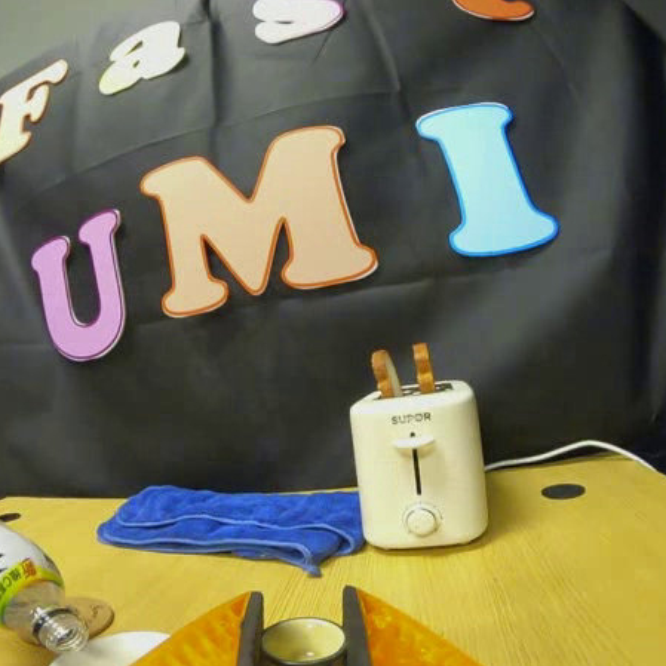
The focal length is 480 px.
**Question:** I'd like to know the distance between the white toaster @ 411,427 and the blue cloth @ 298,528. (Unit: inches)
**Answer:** 6.7 in

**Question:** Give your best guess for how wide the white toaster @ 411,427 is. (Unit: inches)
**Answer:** 4.7 in

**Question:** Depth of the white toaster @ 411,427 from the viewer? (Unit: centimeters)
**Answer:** 42.0 cm

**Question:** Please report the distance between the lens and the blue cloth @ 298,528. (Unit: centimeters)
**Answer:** 47.7 cm

